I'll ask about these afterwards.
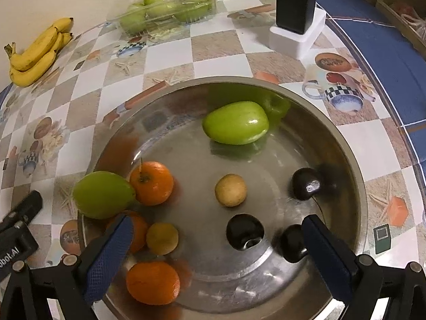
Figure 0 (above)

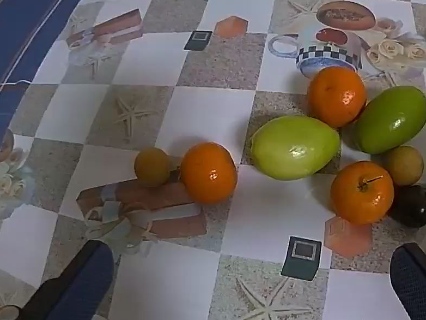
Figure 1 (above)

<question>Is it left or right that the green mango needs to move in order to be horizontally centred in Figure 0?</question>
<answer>right</answer>
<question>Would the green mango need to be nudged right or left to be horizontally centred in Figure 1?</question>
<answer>left</answer>
